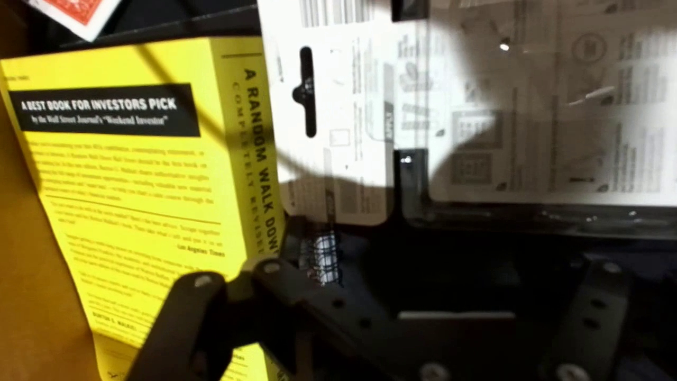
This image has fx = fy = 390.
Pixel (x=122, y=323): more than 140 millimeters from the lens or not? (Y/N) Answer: Y
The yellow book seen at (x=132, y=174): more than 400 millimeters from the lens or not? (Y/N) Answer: N
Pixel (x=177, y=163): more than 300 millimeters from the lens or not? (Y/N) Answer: N
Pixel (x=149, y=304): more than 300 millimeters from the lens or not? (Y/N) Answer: N
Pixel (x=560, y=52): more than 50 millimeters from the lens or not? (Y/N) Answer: Y
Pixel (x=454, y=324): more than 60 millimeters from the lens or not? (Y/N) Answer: Y
